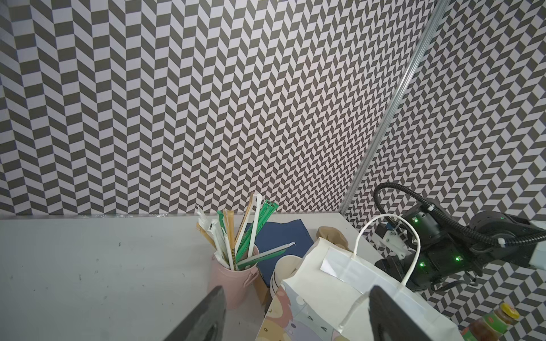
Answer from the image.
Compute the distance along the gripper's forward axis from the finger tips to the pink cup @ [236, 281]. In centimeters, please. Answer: 20.2
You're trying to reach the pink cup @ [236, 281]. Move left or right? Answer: left
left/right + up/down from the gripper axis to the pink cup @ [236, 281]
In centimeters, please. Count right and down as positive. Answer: [-10.7, 25.6]
